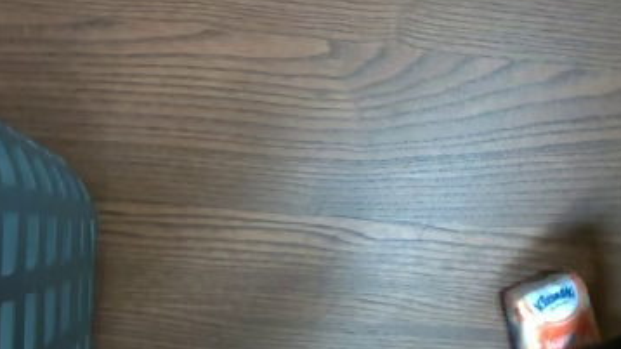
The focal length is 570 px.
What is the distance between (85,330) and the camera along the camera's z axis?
35.4 cm

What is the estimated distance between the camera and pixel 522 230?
0.391 metres

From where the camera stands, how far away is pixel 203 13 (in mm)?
404

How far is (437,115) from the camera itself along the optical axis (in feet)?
1.308

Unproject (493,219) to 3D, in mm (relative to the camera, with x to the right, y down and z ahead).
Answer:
(131, 32, 392)

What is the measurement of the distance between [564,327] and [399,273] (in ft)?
0.380

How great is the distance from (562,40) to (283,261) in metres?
0.257

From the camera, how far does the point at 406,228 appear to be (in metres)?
0.391

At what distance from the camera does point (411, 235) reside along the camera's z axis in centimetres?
39.1

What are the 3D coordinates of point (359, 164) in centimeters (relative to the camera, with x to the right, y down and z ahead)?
(3.5, -0.7, 39.5)

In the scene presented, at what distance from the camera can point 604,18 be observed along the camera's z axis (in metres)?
0.406

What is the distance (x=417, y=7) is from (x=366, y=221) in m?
0.156

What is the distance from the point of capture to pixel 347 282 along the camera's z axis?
0.388m

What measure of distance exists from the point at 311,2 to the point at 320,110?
7.6 cm

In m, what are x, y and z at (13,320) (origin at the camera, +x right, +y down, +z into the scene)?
(-0.117, 0.058, 0.228)

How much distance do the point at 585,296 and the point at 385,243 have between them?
0.140m

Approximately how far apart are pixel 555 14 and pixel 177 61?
0.272 metres

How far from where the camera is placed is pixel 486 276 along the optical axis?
0.388 meters
